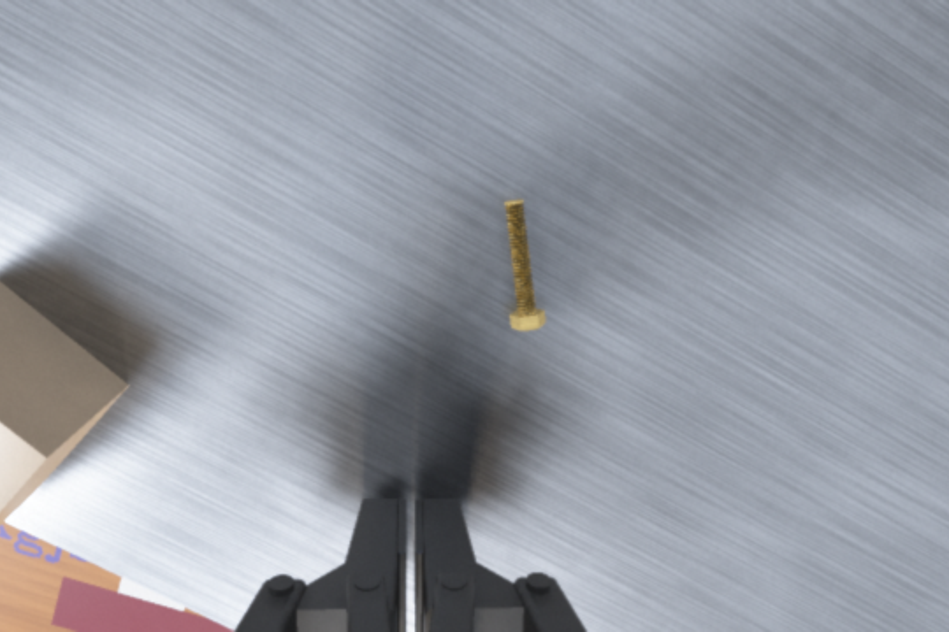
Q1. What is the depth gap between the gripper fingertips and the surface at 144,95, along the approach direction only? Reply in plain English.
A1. The approach-axis offset between the TCP and the surface at 144,95 is 0.7cm.

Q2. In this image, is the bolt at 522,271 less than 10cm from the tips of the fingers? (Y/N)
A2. Y

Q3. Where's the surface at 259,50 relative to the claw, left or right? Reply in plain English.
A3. Relative to the gripper, the surface at 259,50 is on the left.

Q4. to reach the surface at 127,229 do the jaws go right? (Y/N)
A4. N

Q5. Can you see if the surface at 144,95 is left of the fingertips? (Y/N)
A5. Y

